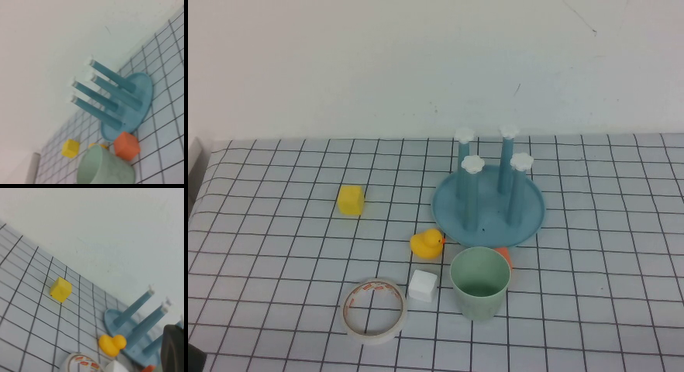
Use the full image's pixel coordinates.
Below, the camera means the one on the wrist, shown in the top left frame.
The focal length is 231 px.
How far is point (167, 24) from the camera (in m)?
0.559
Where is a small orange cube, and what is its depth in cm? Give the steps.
Pixel: (127, 145)
Edges: (117, 137), (136, 156)
Span in pixels = √((136 - 117)² + (156 - 137)²) = 27 px
True span ≈ 4.8 cm
Depth = focal length · true span / span in pixels = 231 · 4.8 / 27 = 41.1 cm
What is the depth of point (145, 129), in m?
0.441
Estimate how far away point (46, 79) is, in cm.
68.9
